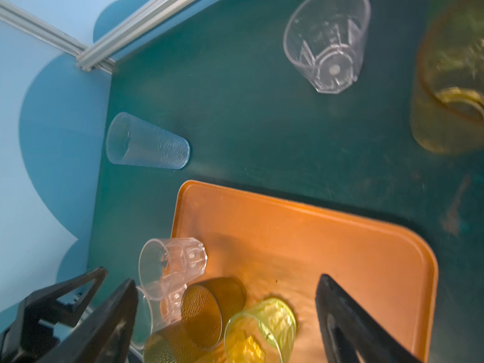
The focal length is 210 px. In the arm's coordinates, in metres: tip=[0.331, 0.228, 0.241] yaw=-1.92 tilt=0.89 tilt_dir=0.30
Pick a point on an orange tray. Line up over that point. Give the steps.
Orange tray: at (272, 241)
Spot straight below the gripper: (321, 239)
Error right in the picture ≈ -0.068 m
Error up in the picture ≈ -0.007 m
Picture right, in the arm's axes = (cos(yaw), sin(yaw)) = (cos(-1.92), sin(-1.92)) = (-0.342, -0.940)
Picture up, in the arm's axes = (-sin(yaw), cos(yaw)) = (0.940, -0.342)
Move = error right * picture right + error up * picture up = -0.068 * (-0.342, -0.940) + (-0.007) * (0.940, -0.342) = (0.017, 0.066) m
Target = tip + move = (0.331, 0.228) + (0.017, 0.066) = (0.348, 0.294) m
Length of the move = sqrt(0.017^2 + 0.066^2) = 0.068 m
Lined up to begin with (within 0.02 m)? 0.068 >= 0.02, so no
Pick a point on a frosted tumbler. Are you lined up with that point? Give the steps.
Frosted tumbler: at (138, 143)
Spot straight below the gripper: (321, 239)
Error right in the picture ≈ -0.235 m
Error up in the picture ≈ 0.135 m
Picture right, in the arm's axes = (cos(yaw), sin(yaw)) = (cos(-1.92), sin(-1.92)) = (-0.342, -0.940)
Picture up, in the arm's axes = (-sin(yaw), cos(yaw)) = (0.940, -0.342)
Move = error right * picture right + error up * picture up = -0.235 * (-0.342, -0.940) + 0.135 * (0.940, -0.342) = (0.207, 0.175) m
Target = tip + move = (0.331, 0.228) + (0.207, 0.175) = (0.538, 0.403) m
Length of the move = sqrt(0.207^2 + 0.175^2) = 0.271 m
Lined up (within 0.02 m)? 0.271 >= 0.02, so no
